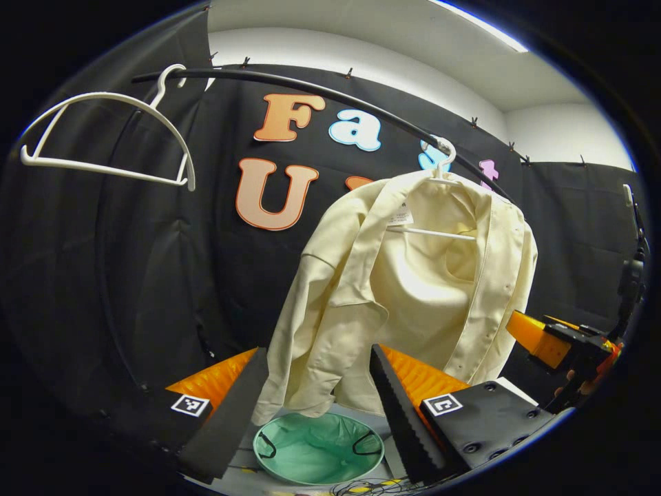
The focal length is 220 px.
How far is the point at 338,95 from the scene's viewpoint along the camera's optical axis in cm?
22.0

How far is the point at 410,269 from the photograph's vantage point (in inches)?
13.71

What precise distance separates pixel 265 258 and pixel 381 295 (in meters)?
0.598

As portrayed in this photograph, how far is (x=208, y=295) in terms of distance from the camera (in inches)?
35.65

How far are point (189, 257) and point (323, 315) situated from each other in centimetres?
75.8

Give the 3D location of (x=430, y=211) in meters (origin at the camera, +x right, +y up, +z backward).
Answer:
(0.168, 0.070, -0.338)

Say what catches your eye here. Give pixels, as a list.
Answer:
- black curved rail (319, 91)
- green laundry hamper (319, 448)
- white hanger (443, 159)

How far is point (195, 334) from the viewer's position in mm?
855

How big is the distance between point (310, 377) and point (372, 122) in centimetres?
103.1

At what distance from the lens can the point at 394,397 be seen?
8.1 cm

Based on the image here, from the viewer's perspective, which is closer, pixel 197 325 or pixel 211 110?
pixel 211 110

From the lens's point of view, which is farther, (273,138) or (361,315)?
(273,138)

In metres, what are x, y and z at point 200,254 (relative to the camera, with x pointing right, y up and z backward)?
(-0.570, -0.030, -0.850)

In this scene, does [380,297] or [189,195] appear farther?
[189,195]

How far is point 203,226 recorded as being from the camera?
2.724ft

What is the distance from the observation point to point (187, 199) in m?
0.753

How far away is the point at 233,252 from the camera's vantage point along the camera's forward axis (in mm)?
848

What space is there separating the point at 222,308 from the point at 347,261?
2.830 feet
